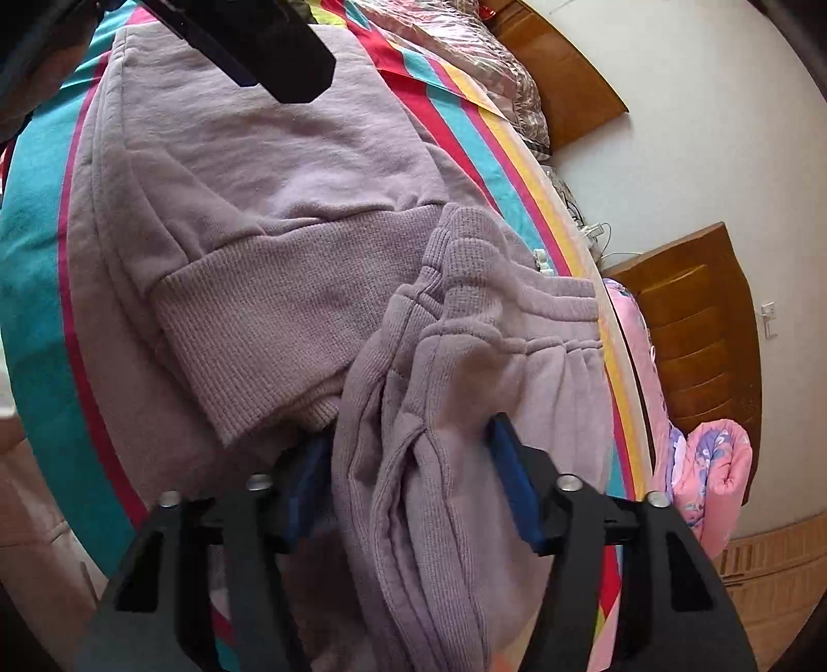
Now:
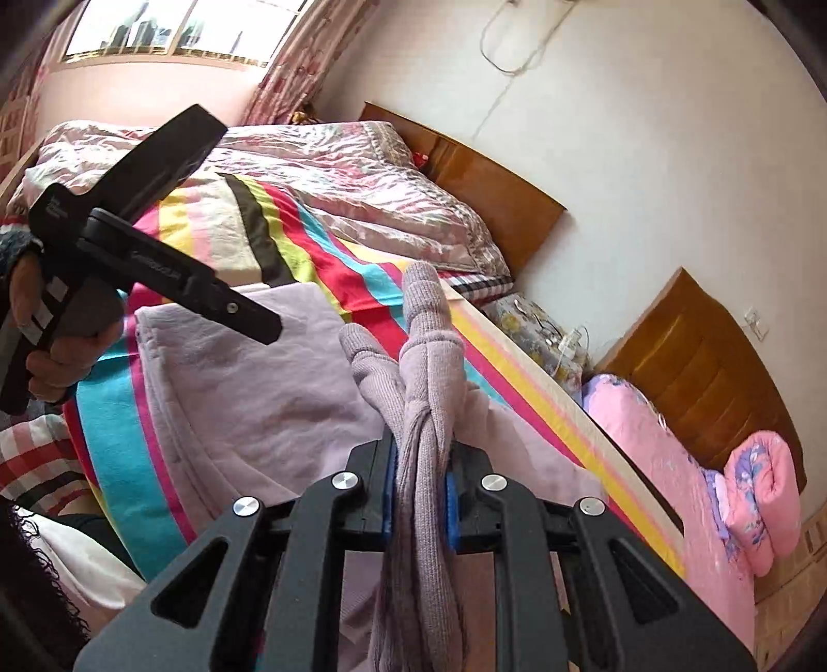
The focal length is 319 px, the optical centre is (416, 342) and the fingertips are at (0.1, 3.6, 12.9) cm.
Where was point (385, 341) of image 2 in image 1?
[412, 107]
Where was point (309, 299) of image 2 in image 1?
[337, 35]
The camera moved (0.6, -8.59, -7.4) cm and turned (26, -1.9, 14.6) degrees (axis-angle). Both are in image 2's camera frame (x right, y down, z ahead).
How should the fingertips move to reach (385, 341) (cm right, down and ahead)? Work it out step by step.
Match in image 1: (412, 107)
Lens distortion: too large to triangulate
Depth by eye ~ 39.0 cm
Right of the camera = (x - centre x) * depth / focal length = (385 - 416) * 39.0 / 319 = -3.8 cm
Down from the camera = (y - centre y) * depth / focal length = (341 - 342) * 39.0 / 319 = -0.1 cm
From the fingertips = (right, down, depth) - fingertips = (-3.8, -0.1, 39.0) - (0.1, 3.6, 12.9) = (-3.9, -3.7, 26.1) cm
Between the fingers? no
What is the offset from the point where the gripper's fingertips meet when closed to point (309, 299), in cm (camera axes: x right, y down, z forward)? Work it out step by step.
Match in image 1: (337, 35)
Lens distortion: too large to triangulate
Depth by eye ~ 32.7 cm
Right of the camera ~ -11.5 cm
Down from the camera ~ -4.6 cm
From the fingertips = (right, down, depth) - fingertips = (-11.5, -4.6, 32.7) - (0.1, 3.6, 12.9) = (-11.6, -8.2, 19.8) cm
Between the fingers? no
